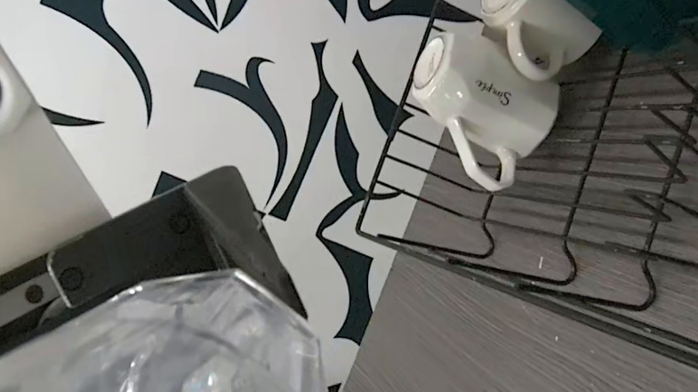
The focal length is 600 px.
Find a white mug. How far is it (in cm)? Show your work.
Position in the image: (497, 110)
Opposite edges: (415, 66), (535, 146)
Size in pixels = √((535 - 415)² + (146 - 66)²) = 144 px
Real size ≈ 12.0 cm
Distance from the camera = focal length × real size / size in pixels = 600 × 12.0 / 144 = 50.0 cm
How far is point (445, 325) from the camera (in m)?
0.597
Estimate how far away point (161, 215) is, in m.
0.208
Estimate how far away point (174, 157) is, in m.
0.673
